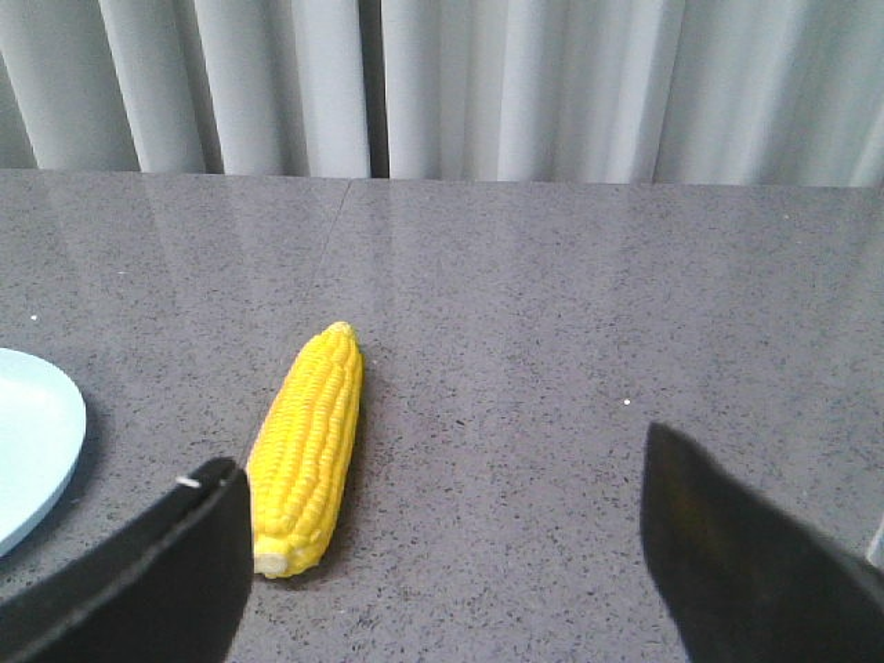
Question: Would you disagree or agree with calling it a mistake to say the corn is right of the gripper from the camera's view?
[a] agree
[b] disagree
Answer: [a] agree

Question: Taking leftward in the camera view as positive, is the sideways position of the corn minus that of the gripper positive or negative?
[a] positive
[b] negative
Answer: [a] positive

